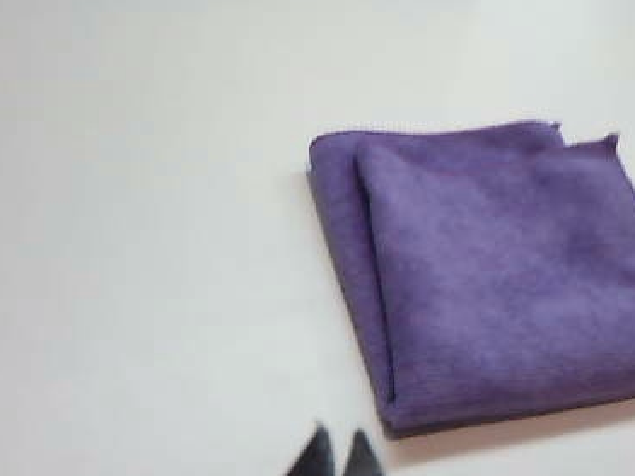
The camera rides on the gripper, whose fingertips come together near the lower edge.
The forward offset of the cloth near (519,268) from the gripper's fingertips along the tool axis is 21.3cm.
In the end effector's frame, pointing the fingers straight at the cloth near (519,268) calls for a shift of 5.4cm to the right and 13.5cm down.
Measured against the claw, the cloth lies right.
